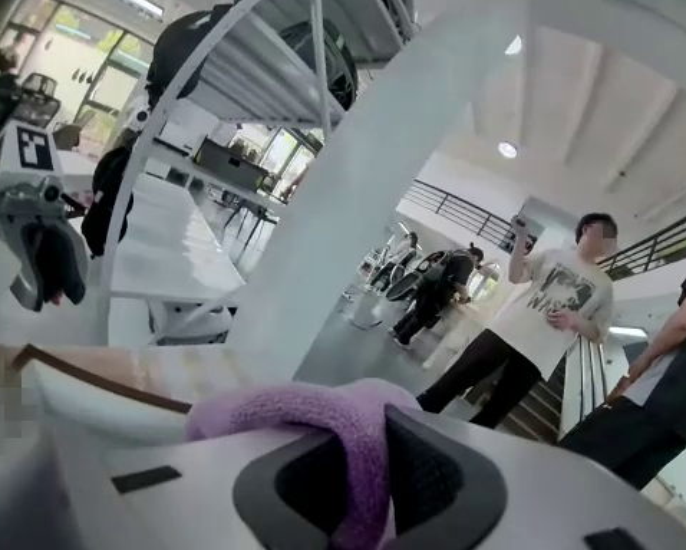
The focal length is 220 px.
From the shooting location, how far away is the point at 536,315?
778mm

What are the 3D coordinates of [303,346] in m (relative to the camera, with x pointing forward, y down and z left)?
(0.844, 0.284, 0.163)

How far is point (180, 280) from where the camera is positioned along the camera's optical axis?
760 mm

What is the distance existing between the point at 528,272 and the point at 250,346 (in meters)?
1.36

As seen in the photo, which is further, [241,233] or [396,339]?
[241,233]

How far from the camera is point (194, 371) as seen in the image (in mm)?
310

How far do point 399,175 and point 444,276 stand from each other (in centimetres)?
159.6

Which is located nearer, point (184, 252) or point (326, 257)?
point (326, 257)

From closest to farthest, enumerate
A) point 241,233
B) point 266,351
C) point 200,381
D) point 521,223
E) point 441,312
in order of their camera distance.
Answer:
1. point 200,381
2. point 266,351
3. point 521,223
4. point 441,312
5. point 241,233

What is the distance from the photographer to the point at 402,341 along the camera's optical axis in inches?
95.89

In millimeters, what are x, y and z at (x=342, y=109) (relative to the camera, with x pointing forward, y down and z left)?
(703, -594, 20)

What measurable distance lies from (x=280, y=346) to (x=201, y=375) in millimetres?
456

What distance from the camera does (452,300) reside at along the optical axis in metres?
2.11

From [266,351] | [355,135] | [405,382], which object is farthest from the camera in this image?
[405,382]

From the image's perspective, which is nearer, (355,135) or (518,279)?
(355,135)

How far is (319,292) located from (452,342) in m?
1.94

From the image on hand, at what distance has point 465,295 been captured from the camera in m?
2.03

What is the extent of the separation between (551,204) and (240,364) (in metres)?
7.23

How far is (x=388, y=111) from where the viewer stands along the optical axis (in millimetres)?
577

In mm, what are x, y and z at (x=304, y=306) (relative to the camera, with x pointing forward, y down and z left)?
(736, 105, 131)

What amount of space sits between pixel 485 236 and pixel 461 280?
14.301 ft

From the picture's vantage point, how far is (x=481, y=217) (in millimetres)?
5270

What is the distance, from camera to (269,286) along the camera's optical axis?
2.290 feet
